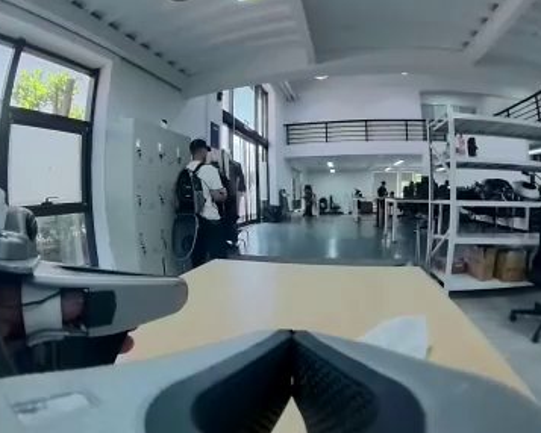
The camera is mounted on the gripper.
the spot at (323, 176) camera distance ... 541 cm
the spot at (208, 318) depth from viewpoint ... 60 cm
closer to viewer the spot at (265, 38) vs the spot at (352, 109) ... the spot at (265, 38)
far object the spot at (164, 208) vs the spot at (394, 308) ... the spot at (164, 208)
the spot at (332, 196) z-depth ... 538 cm
